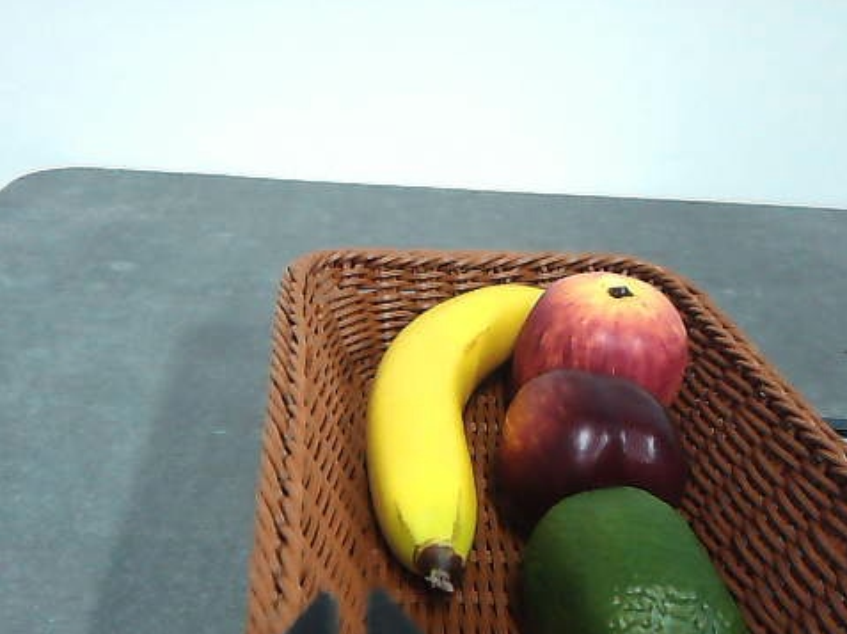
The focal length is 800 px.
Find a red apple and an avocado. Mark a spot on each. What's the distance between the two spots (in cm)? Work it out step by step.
Red apple: at (601, 331), depth ≈ 31.6 cm
Avocado: at (636, 617), depth ≈ 20.8 cm
Difference in the image plane ≈ 8.9 cm
Depth difference = 31.6 - 20.8 = 10.8 cm
Total distance = √(difference in the image plane² + depth difference²) = √(8.9² + 10.8²) = 14.0 cm
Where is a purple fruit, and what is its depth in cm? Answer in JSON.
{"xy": [588, 441], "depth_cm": 27.0}
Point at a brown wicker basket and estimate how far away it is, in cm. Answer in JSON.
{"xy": [306, 457], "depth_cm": 24.9}
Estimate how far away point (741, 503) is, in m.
0.29
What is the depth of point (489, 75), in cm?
65.5
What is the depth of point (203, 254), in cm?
54.6
